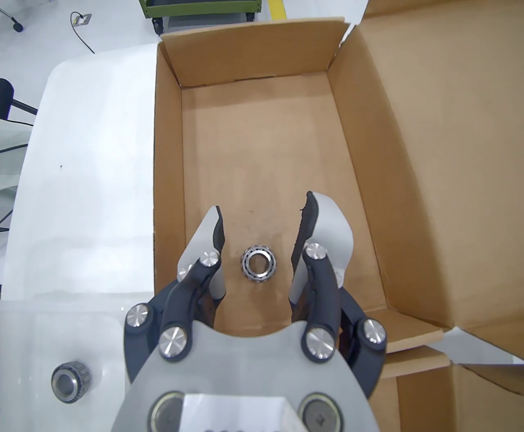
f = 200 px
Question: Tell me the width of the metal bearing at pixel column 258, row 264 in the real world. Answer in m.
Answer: A grasp on the metal bearing at pixel column 258, row 264 requires a jaw opening of about 0.03 m.

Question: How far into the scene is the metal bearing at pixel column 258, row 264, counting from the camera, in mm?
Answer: Measured from the camera, the metal bearing at pixel column 258, row 264 is 198 mm away.

